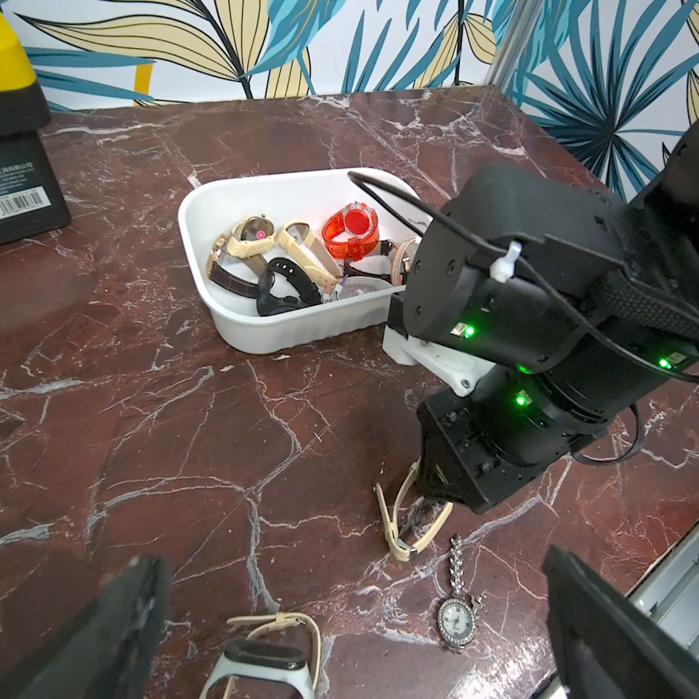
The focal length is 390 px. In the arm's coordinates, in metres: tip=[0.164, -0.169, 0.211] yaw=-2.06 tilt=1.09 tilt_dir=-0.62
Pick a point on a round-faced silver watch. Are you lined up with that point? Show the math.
Round-faced silver watch: pixel (458, 613)
Going straight down, the gripper lands at: (285, 610)
Error right in the image ≈ 0.122 m
Error up in the image ≈ -0.001 m
Image right, in the arm's axes = (cos(yaw), sin(yaw)) = (cos(-2.06), sin(-2.06)) = (-0.470, -0.883)
Image up, in the arm's axes = (-sin(yaw), cos(yaw)) = (0.883, -0.470)
Move = error right · image right + error up · image up = 0.122 · (-0.470, -0.883) + (-0.001) · (0.883, -0.470) = (-0.058, -0.107) m
Goal = tip + move = (0.164, -0.169) + (-0.058, -0.107) = (0.106, -0.276) m
Length of the move = √((-0.058)² + (-0.107)²) = 0.122 m
Lined up (within 0.02 m)? 0.122 ≥ 0.02, so no
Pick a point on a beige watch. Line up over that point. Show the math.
Beige watch: pixel (295, 234)
Going straight down, the gripper lands at: (285, 610)
Error right in the image ≈ -0.019 m, ignoring height (the point only appears right of the landing spot because of the viewpoint)
Error up in the image ≈ 0.319 m
Image right, in the arm's axes = (cos(yaw), sin(yaw)) = (cos(-2.06), sin(-2.06)) = (-0.470, -0.883)
Image up, in the arm's axes = (-sin(yaw), cos(yaw)) = (0.883, -0.470)
Move = error right · image right + error up · image up = -0.019 · (-0.470, -0.883) + 0.319 · (0.883, -0.470) = (0.291, -0.133) m
Goal = tip + move = (0.164, -0.169) + (0.291, -0.133) = (0.455, -0.302) m
Length of the move = √(0.291² + (-0.133)²) = 0.320 m
Lined up before moving (within 0.02 m)? 0.320 ≥ 0.02, so no
